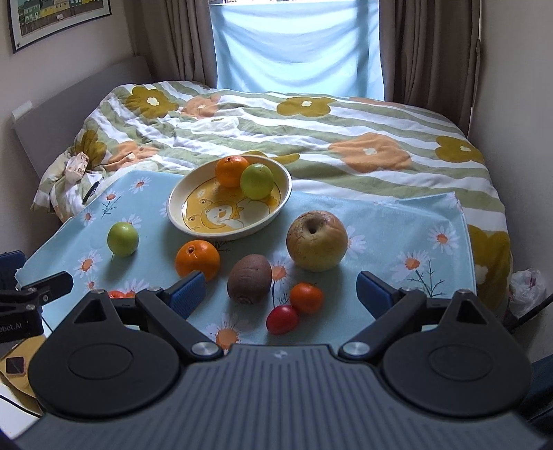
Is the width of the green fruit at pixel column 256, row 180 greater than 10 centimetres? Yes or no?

No

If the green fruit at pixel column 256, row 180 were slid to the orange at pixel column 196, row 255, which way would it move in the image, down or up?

Down

